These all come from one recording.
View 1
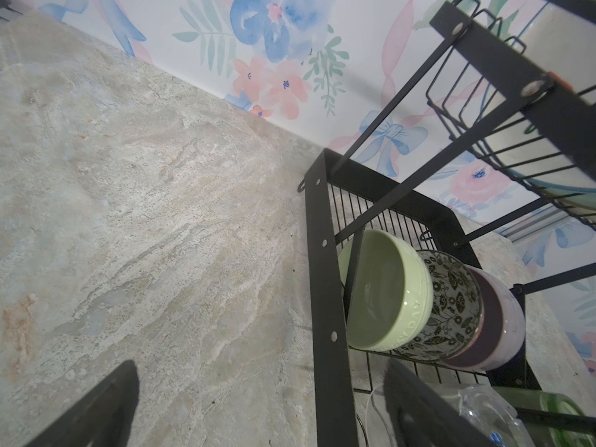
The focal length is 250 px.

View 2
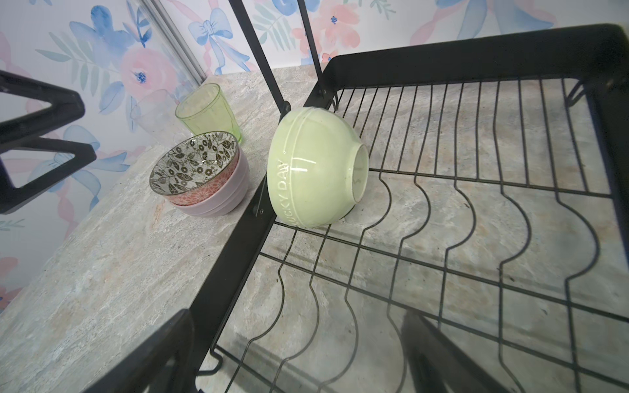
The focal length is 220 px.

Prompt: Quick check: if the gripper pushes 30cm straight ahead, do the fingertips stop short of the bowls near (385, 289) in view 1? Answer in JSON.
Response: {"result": false}

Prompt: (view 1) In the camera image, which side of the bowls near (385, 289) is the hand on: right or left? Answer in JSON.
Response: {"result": "left"}

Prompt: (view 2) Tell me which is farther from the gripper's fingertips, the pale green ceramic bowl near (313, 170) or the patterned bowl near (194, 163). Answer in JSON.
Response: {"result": "patterned bowl"}

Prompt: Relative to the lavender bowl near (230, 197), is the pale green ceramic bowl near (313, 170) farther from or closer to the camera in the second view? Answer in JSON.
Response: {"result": "closer"}

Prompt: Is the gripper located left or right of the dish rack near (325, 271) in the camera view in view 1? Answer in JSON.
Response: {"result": "left"}

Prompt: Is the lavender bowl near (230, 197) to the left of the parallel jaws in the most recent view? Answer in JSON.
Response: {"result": true}

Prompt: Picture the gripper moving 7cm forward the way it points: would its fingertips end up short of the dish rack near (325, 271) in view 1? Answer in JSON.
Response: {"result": true}

